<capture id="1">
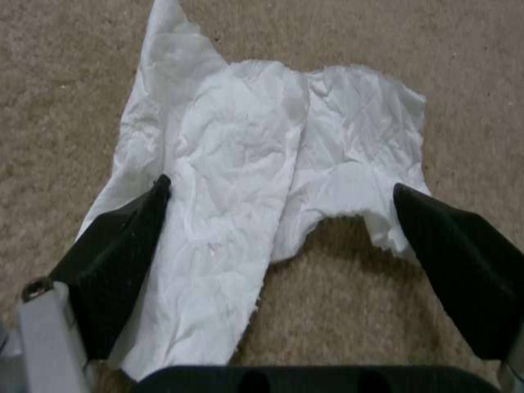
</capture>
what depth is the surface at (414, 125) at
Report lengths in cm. Close to 14.1 cm.
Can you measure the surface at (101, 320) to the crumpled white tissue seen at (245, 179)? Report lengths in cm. About 6.7 cm apart.
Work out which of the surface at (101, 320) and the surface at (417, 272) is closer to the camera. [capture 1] I'd say the surface at (101, 320).
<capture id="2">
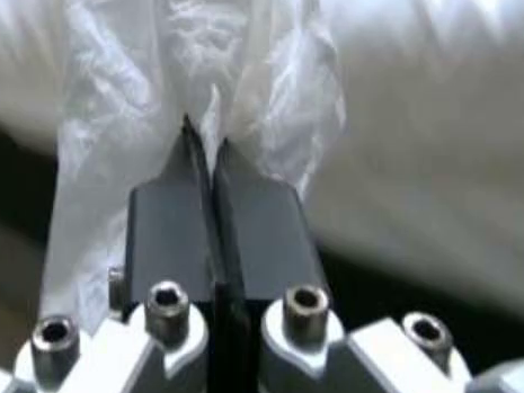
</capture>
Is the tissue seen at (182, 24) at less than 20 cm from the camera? yes
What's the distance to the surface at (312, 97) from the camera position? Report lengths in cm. Estimated at 13.3 cm.
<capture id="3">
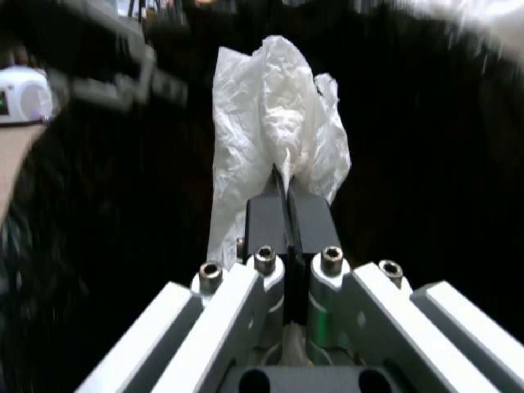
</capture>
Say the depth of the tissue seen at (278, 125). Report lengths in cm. I'd say 12.2 cm.
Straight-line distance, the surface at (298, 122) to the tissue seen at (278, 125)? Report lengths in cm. Estimated: 1.0 cm.
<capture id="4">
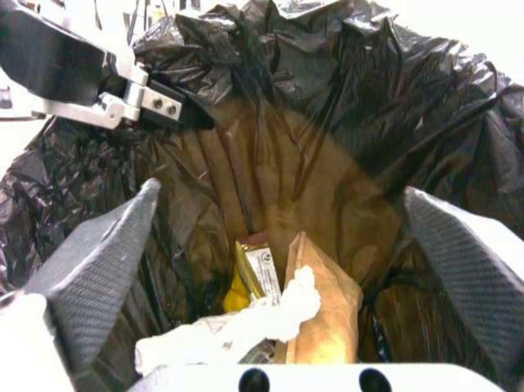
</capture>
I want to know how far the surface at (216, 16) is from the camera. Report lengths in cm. Looks like 17.2 cm.
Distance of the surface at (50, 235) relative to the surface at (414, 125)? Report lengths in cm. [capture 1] About 17.4 cm.
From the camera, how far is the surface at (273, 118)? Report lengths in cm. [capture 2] About 12.7 cm.
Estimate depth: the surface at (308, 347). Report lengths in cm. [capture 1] About 10.5 cm from the camera.
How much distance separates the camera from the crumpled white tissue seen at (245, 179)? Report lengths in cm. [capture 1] Its depth is about 12.0 cm.
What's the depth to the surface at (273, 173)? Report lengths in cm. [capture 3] Roughly 12.4 cm.
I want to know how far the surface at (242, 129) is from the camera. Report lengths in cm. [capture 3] It's about 13.0 cm away.
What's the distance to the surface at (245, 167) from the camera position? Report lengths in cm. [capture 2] 11.7 cm from the camera.
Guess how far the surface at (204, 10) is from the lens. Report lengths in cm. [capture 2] It's roughly 12.4 cm from the lens.
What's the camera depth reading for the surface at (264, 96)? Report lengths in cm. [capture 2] Maybe 12.6 cm.
